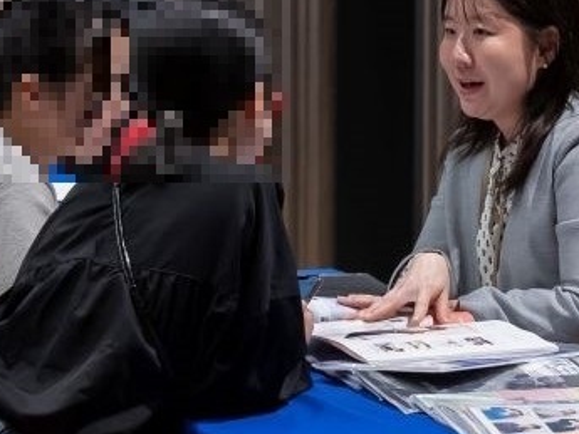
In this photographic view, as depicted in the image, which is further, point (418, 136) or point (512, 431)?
point (418, 136)

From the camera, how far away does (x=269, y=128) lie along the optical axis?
2227 mm

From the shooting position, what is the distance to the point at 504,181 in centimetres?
310

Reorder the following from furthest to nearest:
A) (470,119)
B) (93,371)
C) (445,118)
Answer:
(445,118), (470,119), (93,371)

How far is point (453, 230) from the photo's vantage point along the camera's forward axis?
326cm

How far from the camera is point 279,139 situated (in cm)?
226

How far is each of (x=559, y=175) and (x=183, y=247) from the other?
89 centimetres

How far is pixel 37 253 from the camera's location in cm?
231

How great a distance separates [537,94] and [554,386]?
2.31ft

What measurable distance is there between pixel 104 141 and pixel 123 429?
291mm

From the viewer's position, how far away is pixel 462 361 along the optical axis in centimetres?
252

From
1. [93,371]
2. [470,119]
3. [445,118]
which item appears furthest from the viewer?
[445,118]

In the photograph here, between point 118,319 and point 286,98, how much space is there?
0.28 meters

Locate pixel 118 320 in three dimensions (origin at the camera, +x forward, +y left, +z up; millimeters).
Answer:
(2222, 171, -104)

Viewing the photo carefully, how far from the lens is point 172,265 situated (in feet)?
7.38

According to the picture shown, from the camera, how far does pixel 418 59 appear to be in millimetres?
5963

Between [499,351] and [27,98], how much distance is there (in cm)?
65

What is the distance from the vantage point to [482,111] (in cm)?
310

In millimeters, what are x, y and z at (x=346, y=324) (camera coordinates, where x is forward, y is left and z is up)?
(2802, -72, -135)

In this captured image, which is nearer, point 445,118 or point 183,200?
point 183,200

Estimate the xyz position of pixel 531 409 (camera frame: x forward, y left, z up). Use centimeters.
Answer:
(233, -25, -20)

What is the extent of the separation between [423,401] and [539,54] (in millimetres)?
793
